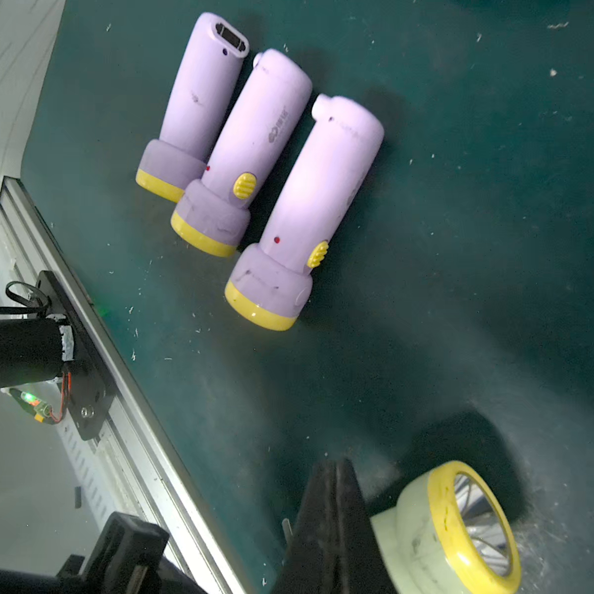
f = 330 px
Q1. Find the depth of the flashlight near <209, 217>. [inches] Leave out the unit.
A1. 8.4

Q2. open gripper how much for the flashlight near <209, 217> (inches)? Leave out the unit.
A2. 1.5

